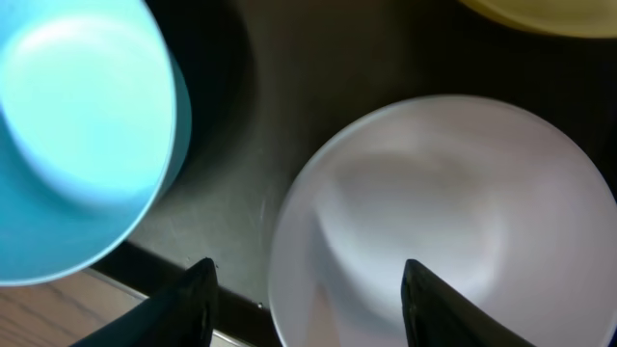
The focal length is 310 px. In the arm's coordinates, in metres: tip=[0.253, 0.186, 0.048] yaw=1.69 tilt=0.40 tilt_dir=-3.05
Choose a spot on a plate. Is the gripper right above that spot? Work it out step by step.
Plate: at (450, 184)
Where the gripper would land: (304, 250)
Error right in the picture ≈ 0.067 m
Error up in the picture ≈ 0.028 m
Picture right, in the arm's axes = (cos(yaw), sin(yaw)) = (cos(1.69), sin(1.69)) = (-0.119, 0.993)
Picture up, in the arm's axes = (-sin(yaw), cos(yaw)) = (-0.993, -0.119)
Move = error right × picture right + error up × picture up = 0.067 × (-0.119, 0.993) + 0.028 × (-0.993, -0.119) = (-0.036, 0.063) m
New position = tip + move = (0.253, 0.186) + (-0.036, 0.063) = (0.217, 0.249) m
Distance to move = √((-0.036)² + 0.063²) = 0.073 m
Lined up (within 0.02 m)? 0.073 ≥ 0.02, so no
